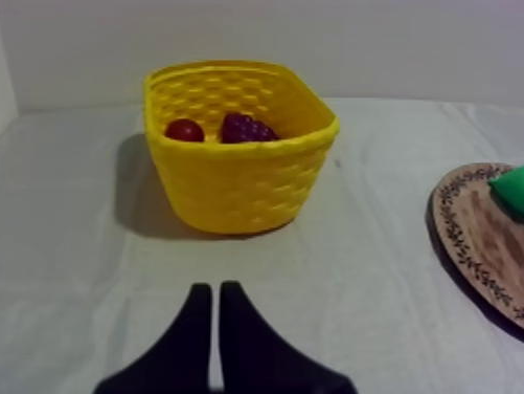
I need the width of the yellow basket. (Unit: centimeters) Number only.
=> 16.1
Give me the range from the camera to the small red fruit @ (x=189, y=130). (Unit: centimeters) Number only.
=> 50.6
